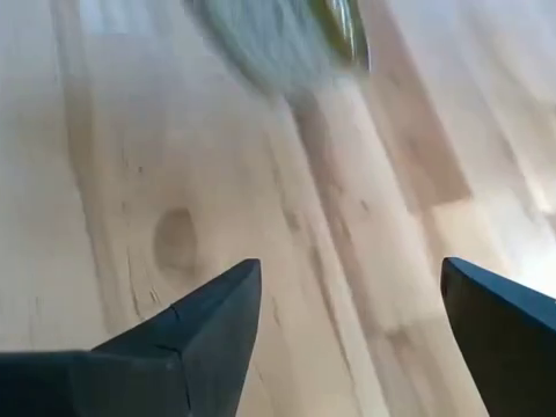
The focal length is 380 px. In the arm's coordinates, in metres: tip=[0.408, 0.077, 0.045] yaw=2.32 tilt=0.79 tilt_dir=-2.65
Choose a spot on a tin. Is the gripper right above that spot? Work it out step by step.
Tin: pixel (290, 34)
Where the gripper would land: (312, 302)
Error right in the picture ~ -0.016 m
Error up in the picture ~ 0.146 m
Picture right, in the arm's axes = (cos(yaw), sin(yaw)) = (cos(2.32), sin(2.32)) = (-0.681, 0.732)
Picture up, in the arm's axes = (-sin(yaw), cos(yaw)) = (-0.732, -0.681)
Move = error right * picture right + error up * picture up = -0.016 * (-0.681, 0.732) + 0.146 * (-0.732, -0.681) = (-0.096, -0.111) m
Target = tip + move = (0.408, 0.077) + (-0.096, -0.111) = (0.312, -0.034) m
Length of the move = sqrt((-0.096)**2 + (-0.111)**2) = 0.147 m
Lined up (within 0.02 m)? 0.147 >= 0.02, so no
